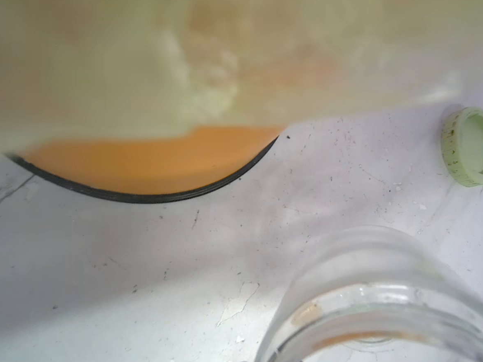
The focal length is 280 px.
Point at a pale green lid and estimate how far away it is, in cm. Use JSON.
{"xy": [470, 133], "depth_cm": 30.3}
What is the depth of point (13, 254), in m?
0.156
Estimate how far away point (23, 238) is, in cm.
15.8
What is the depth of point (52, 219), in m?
0.163
